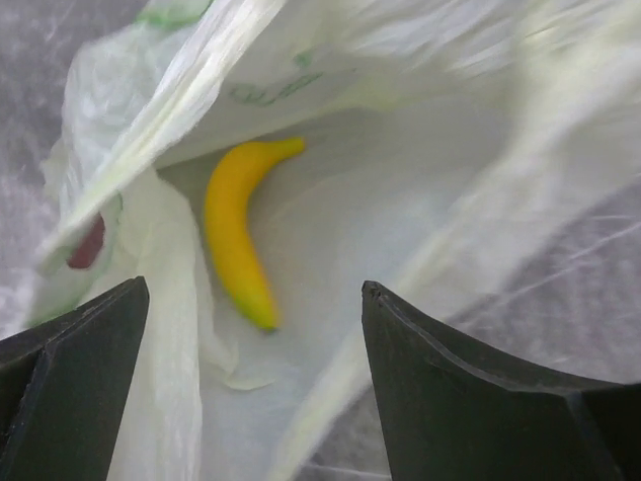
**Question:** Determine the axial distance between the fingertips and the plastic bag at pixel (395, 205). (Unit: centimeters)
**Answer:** 18.8 cm

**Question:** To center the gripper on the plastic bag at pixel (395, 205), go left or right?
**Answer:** Right

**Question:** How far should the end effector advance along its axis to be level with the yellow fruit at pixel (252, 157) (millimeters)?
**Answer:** 189 mm

